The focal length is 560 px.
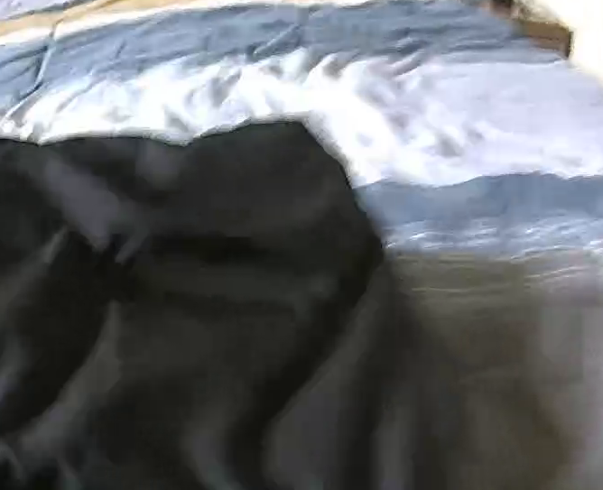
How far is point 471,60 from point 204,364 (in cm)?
65.1

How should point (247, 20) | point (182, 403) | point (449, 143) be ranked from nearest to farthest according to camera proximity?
1. point (182, 403)
2. point (449, 143)
3. point (247, 20)

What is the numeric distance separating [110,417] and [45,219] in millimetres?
62

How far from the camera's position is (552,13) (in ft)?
4.988

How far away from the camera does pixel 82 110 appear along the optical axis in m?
0.492

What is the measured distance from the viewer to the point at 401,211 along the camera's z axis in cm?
33.8

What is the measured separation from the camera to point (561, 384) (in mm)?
233

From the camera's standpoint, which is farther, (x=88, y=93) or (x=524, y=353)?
(x=88, y=93)

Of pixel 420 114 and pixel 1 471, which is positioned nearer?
pixel 1 471

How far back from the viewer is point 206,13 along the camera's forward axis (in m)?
0.808

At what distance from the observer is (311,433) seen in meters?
0.118

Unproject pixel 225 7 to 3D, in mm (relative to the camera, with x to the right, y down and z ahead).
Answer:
(-99, -393, 851)

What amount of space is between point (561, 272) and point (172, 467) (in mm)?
267

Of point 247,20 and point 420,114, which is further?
point 247,20

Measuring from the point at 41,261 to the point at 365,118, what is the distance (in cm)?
37.0

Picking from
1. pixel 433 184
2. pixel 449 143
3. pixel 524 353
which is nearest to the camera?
pixel 524 353

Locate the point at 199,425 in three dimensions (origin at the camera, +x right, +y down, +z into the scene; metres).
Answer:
(-0.021, 0.038, 0.112)

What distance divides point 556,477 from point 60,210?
20.2cm

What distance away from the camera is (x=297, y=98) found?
494 millimetres

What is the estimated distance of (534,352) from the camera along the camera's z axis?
9.75 inches

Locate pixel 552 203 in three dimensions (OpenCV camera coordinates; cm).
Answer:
(17.7, -3.9, 36.5)

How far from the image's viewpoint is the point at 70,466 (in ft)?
0.317

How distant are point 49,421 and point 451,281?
8.93 inches
